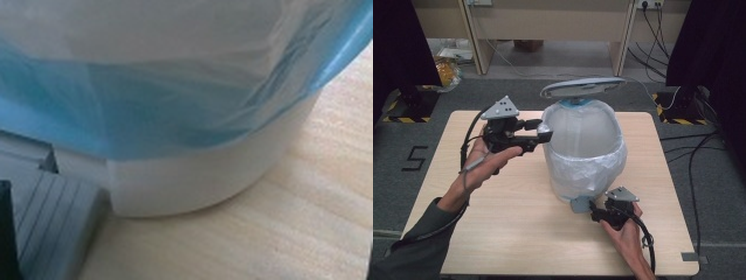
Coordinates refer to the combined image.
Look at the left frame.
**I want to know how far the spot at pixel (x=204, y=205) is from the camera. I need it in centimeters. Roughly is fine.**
roughly 12 centimeters

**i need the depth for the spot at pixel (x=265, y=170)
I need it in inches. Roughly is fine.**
roughly 5 inches

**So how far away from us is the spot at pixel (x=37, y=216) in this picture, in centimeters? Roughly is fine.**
roughly 9 centimeters

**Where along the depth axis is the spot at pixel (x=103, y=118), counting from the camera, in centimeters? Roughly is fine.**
roughly 8 centimeters

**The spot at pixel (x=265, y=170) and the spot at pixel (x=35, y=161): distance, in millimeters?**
roughly 62 millimeters

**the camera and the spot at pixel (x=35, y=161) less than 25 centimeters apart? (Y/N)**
Y

